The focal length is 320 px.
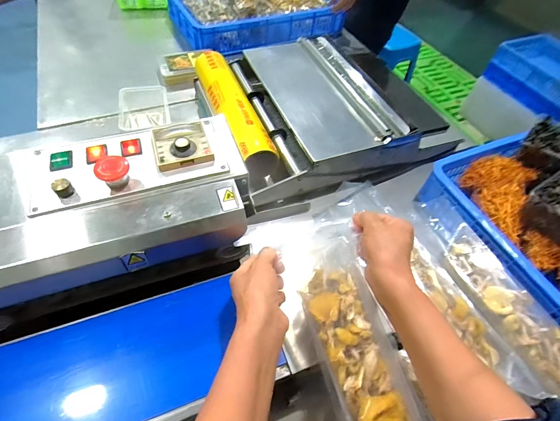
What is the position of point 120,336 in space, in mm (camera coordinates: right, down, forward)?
(-423, 332, 838)

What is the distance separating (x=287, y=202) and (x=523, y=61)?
1746mm

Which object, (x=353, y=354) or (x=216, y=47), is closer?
(x=353, y=354)

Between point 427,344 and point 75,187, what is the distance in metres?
0.42

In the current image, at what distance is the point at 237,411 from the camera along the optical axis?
0.27m

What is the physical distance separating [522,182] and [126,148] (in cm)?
76.1

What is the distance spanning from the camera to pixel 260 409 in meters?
0.28

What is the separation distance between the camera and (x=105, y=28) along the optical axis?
3.868 ft

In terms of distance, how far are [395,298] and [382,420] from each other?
0.387 feet

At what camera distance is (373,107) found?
2.510 ft

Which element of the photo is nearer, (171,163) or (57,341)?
(171,163)

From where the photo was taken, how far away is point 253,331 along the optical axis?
298mm

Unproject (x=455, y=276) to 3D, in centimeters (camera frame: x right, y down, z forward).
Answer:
(32.5, 12.2, 58.7)

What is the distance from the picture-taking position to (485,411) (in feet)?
0.89

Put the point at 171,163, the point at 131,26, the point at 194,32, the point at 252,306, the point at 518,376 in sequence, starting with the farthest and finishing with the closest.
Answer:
the point at 131,26
the point at 194,32
the point at 518,376
the point at 171,163
the point at 252,306

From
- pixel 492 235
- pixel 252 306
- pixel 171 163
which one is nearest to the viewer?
pixel 252 306

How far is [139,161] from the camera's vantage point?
41.1cm

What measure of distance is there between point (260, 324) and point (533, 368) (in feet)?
1.61

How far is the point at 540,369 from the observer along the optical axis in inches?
19.51

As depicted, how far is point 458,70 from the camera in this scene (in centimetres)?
225.0

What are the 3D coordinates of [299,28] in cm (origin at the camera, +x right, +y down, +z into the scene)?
(6.8, -64.3, 112.0)

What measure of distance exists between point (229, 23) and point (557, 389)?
119.4cm

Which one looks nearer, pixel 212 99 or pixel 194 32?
pixel 212 99
